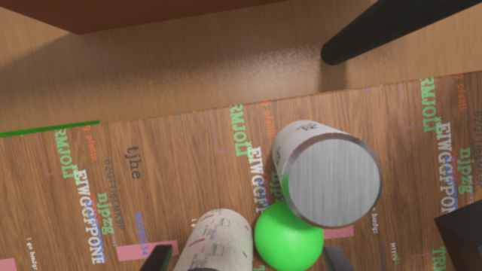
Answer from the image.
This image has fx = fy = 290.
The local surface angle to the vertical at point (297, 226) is 51 deg.
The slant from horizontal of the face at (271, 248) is 34 deg.
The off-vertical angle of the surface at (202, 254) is 0 deg.
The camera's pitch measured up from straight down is 8 deg.
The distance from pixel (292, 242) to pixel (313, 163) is 10.0 cm.
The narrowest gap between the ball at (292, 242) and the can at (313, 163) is 1.4 cm.
